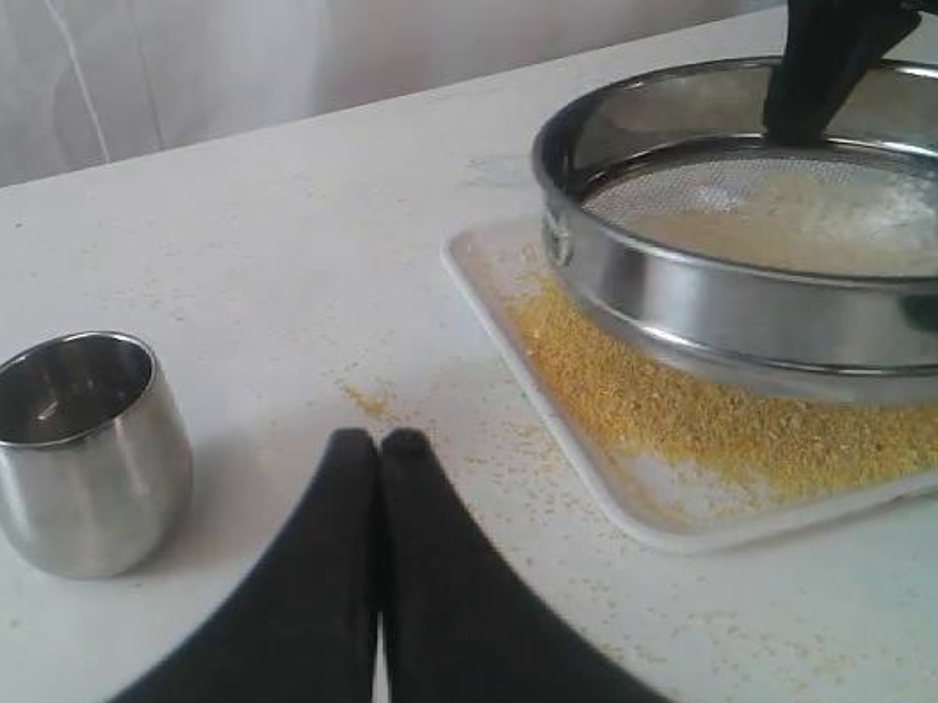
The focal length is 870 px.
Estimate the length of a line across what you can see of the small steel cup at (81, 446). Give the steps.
Physical span ≈ 9.5 cm
Edges: (47, 343), (124, 574)
Span in the image = √((124 - 47)² + (574 - 343)²) = 243 px
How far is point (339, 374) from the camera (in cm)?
43.9
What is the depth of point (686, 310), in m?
0.307
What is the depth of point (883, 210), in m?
0.397
